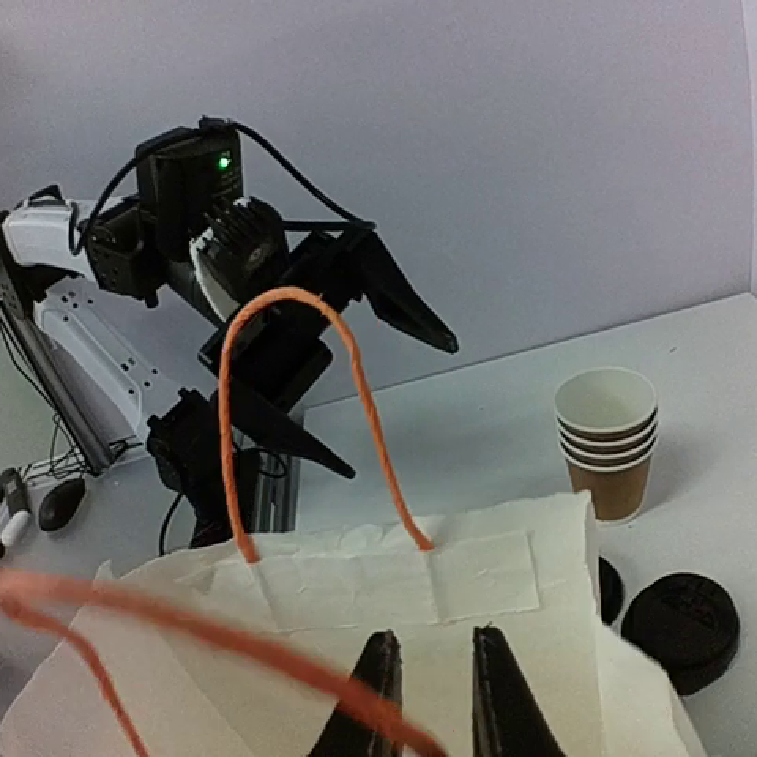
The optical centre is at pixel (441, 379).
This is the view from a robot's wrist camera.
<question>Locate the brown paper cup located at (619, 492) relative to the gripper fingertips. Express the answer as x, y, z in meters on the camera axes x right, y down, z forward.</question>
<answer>(0.154, 0.046, 0.352)</answer>
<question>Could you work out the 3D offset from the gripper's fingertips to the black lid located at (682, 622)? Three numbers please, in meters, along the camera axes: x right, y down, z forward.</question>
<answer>(0.176, 0.125, 0.249)</answer>
